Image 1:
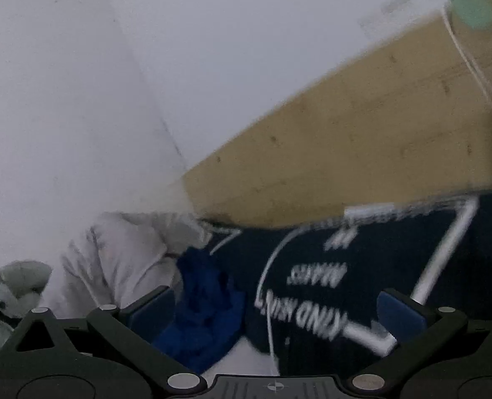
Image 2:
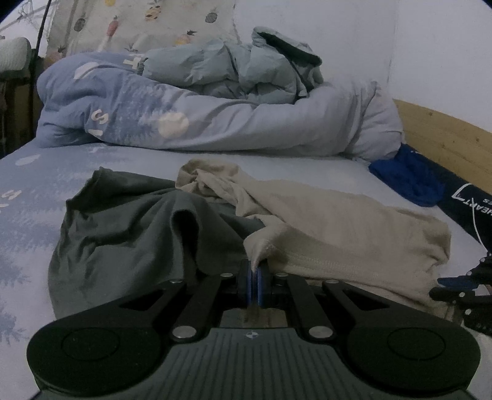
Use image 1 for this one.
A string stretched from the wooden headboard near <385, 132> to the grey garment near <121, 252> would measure 752 mm.
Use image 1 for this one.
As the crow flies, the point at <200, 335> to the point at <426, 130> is 616 mm.
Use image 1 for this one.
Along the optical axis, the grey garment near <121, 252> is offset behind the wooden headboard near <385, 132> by 354 mm.
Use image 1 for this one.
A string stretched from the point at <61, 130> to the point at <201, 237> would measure 835 mm.
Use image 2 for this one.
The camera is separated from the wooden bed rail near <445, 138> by 837 mm.
